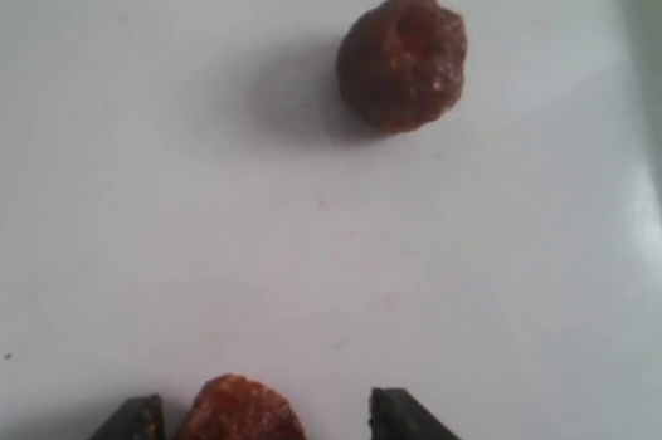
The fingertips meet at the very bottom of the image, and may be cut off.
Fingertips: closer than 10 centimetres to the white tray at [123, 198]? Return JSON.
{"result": true}

